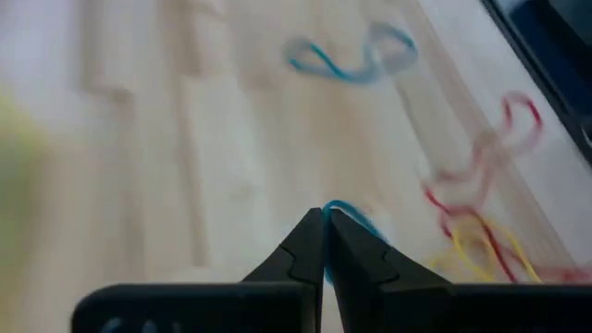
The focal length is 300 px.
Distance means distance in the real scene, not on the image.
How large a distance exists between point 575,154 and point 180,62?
350mm

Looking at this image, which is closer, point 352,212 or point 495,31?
point 352,212

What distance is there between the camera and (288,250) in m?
0.073

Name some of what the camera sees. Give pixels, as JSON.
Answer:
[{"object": "blue rubber band", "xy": [358, 215]}]

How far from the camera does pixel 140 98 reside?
0.243m

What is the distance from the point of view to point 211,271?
0.641 ft

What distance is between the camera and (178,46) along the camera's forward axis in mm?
267

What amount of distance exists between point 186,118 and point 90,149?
73 mm

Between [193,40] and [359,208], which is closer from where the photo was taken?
[359,208]

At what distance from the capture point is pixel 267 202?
21.7 centimetres

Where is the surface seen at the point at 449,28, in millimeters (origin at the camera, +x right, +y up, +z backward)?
(154, 145, -304)

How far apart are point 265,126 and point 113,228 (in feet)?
0.429

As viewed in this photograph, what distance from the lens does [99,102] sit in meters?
0.238

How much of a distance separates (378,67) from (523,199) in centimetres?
16.2

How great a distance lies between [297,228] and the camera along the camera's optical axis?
0.088m

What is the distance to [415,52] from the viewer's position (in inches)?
11.30

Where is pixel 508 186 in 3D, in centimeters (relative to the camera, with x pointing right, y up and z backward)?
(16.8, -1.3, -23.7)

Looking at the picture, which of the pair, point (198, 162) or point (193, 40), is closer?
point (198, 162)
